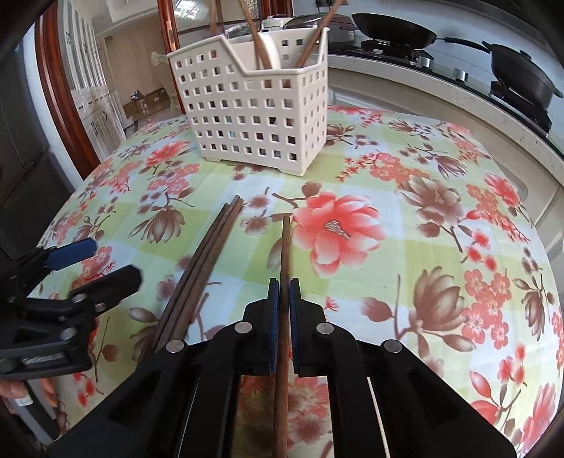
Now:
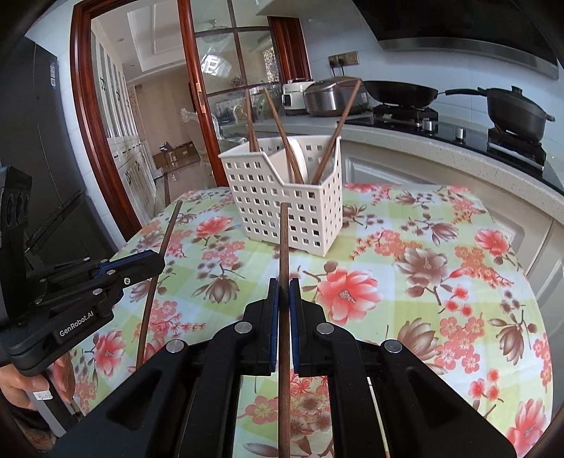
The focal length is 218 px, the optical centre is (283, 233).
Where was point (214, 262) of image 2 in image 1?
[159, 191]
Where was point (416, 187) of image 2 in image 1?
[411, 118]
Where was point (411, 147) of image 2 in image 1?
[406, 77]
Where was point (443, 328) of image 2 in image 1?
[469, 284]
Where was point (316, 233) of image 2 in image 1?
[291, 140]
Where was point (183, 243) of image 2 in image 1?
[130, 176]
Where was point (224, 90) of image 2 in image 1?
[196, 27]
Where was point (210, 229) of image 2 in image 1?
[163, 155]
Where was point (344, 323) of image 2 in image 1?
[335, 271]
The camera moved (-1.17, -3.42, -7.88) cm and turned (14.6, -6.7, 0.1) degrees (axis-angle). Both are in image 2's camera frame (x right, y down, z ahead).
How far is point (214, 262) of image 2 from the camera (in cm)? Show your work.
Match in image 1: (159, 191)
Lens distortion: too large to triangulate
Depth ~ 32.7 cm
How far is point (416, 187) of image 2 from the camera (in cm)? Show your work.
Match in image 1: (411, 118)
Lens distortion: too large to triangulate
Depth ~ 41.6 cm
